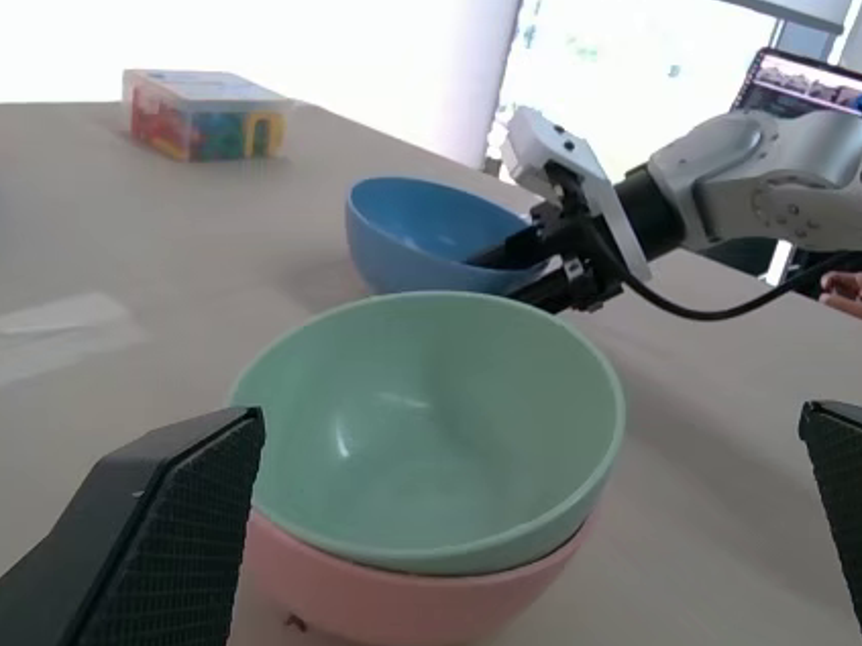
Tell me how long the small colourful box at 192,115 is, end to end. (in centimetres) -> 14 cm
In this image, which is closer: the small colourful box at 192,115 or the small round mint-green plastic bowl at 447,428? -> the small round mint-green plastic bowl
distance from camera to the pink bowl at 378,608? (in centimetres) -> 22 cm
